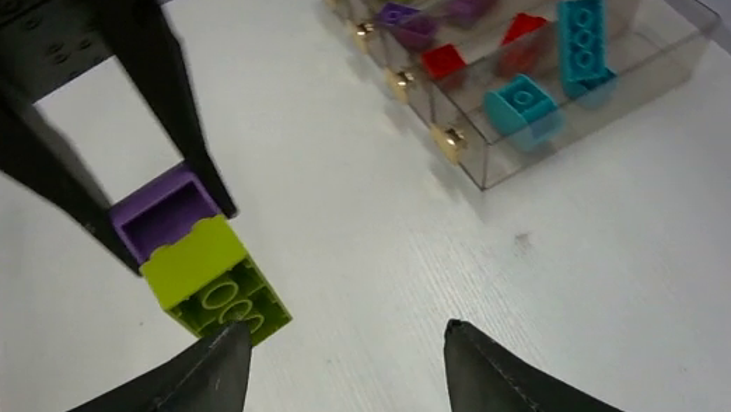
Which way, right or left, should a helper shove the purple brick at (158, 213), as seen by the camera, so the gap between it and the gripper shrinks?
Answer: right
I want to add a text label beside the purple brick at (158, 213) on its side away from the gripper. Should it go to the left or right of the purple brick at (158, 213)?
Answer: left
